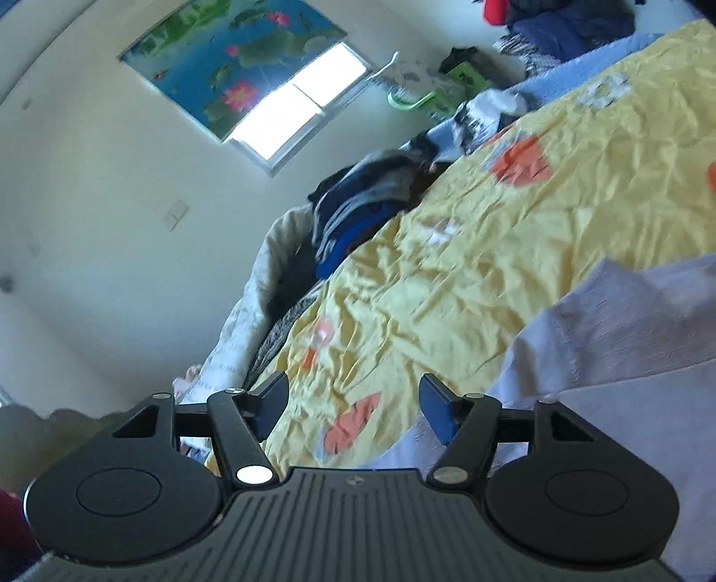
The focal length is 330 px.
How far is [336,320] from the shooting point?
1.528 feet

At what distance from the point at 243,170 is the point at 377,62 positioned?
4.091 ft

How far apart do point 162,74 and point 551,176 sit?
2.36m

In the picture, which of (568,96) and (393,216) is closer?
(568,96)

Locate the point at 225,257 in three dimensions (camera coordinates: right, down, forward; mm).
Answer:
(-764, -253, 1889)

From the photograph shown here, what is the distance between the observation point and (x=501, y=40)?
99.6 centimetres

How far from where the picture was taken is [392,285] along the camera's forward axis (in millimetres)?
418

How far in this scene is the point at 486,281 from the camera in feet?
0.94

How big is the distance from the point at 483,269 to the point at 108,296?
7.315ft

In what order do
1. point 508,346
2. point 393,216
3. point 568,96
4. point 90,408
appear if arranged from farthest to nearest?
point 90,408 > point 393,216 > point 568,96 > point 508,346

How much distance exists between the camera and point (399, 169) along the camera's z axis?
60.2cm

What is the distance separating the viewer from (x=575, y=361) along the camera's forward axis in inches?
6.38

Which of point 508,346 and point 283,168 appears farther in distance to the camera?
point 283,168

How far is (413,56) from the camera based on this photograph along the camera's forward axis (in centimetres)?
198.8

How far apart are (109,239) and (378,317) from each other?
2063mm

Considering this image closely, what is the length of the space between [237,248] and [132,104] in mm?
1285

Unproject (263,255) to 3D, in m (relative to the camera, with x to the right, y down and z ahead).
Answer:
(-0.282, -0.137, 1.023)

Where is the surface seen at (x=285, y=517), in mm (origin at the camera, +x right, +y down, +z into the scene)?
(-11, 35, 45)

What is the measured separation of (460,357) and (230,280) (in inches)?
73.26

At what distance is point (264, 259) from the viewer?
101.4cm

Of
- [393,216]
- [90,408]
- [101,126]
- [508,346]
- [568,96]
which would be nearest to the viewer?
[508,346]

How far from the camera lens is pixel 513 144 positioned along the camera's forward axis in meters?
0.42

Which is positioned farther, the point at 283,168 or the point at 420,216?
the point at 283,168
